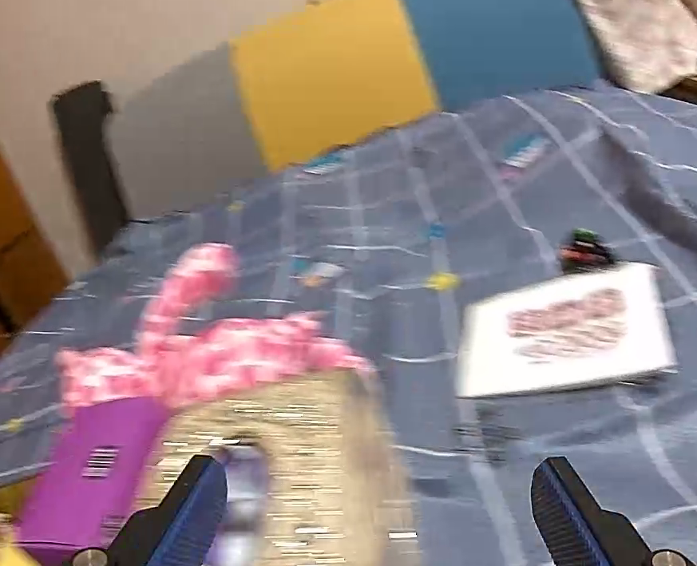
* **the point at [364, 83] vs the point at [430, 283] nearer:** point at [430, 283]
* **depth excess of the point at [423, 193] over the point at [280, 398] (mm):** 491
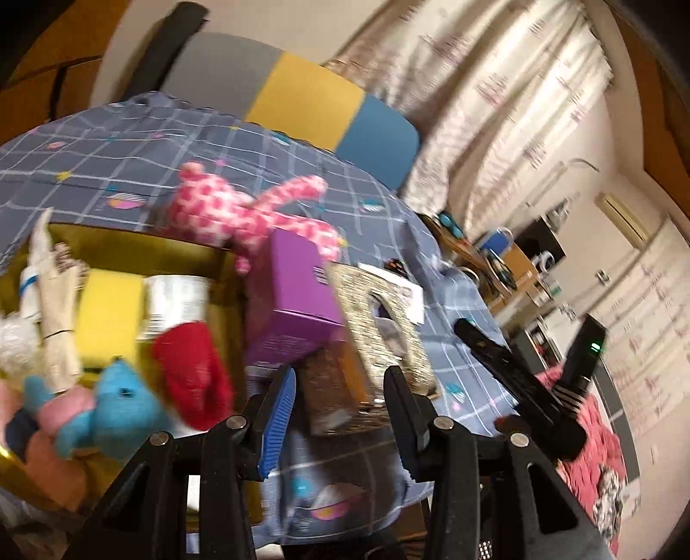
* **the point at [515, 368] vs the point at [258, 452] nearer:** point at [258, 452]
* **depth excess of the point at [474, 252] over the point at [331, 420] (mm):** 1204
